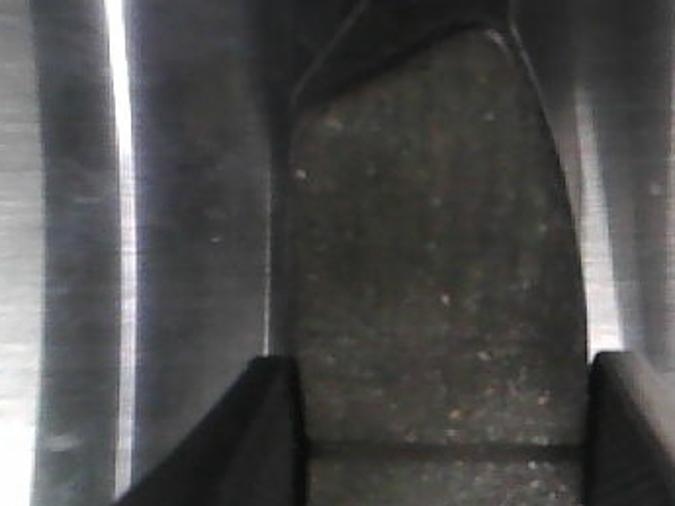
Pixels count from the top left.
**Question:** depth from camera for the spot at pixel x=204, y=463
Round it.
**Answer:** 0.09 m from the camera.

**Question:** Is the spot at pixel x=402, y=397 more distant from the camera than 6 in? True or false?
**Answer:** false

